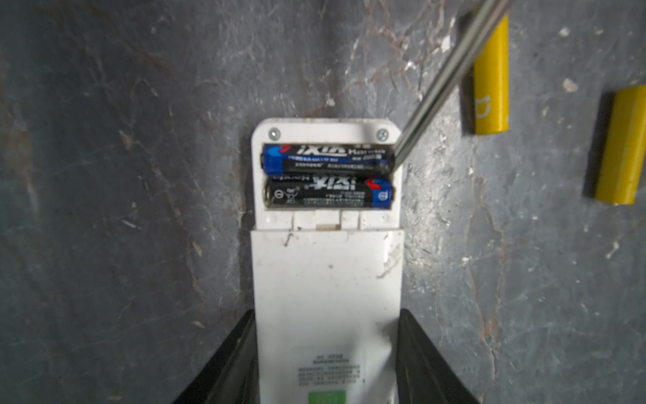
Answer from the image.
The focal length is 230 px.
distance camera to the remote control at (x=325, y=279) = 8 cm.
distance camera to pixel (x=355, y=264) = 8 cm.
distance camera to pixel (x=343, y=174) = 8 cm.
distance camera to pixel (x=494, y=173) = 10 cm.
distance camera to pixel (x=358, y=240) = 8 cm.
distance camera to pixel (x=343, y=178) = 8 cm.
